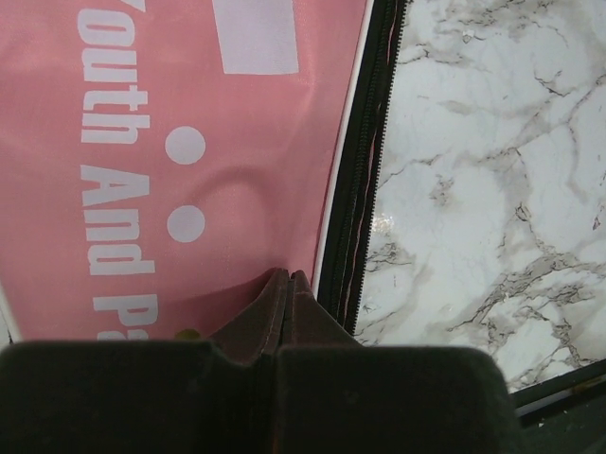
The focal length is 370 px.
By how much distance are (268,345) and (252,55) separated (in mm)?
107

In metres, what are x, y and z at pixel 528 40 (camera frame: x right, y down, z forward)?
(0.115, -0.099, 0.189)

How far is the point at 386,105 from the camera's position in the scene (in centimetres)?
16.6

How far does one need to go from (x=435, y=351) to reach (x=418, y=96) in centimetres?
16.4

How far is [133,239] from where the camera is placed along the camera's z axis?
0.412 ft

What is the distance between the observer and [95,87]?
0.12 metres

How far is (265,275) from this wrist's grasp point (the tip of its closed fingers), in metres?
0.01

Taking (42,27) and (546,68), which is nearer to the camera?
(42,27)

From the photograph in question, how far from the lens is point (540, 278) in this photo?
0.23 m

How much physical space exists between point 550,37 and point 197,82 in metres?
0.19

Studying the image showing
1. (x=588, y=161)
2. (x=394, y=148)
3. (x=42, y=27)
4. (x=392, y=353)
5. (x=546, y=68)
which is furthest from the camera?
(x=588, y=161)

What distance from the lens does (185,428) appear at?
0.03 meters

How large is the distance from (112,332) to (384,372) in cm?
12.2

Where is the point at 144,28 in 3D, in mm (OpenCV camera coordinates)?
(-54, -68, 123)

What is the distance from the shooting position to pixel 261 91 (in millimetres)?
138

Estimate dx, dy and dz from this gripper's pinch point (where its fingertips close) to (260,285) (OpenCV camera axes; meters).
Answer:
(-0.012, 0.003, 0.002)

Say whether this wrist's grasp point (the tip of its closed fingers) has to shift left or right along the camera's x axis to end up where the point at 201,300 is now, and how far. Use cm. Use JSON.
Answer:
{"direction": "left", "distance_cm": 3.3}

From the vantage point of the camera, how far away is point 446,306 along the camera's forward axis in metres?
0.21

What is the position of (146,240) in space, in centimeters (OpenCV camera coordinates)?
(-5.5, 0.3, 12.7)

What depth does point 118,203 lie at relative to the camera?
0.404 feet

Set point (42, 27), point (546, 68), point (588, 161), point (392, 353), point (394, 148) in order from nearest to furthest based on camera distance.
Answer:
point (392, 353) → point (42, 27) → point (394, 148) → point (546, 68) → point (588, 161)

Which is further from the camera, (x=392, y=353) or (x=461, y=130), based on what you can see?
(x=461, y=130)

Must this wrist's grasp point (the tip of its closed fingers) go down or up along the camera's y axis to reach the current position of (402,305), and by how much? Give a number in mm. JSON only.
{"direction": "down", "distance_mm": 20}

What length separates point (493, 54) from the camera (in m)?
0.18

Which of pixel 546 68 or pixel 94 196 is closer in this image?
pixel 94 196

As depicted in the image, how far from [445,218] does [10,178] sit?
18.3cm

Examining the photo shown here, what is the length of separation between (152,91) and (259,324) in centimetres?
8.9
